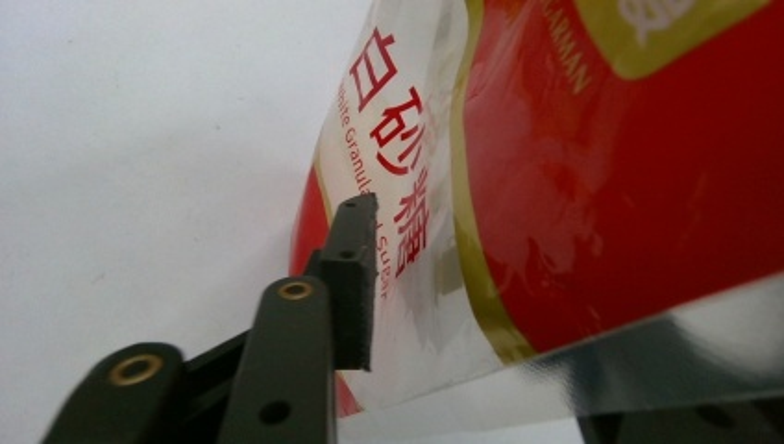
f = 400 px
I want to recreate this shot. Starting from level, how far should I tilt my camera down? approximately 56 deg
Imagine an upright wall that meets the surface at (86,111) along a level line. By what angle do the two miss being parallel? approximately 90 deg
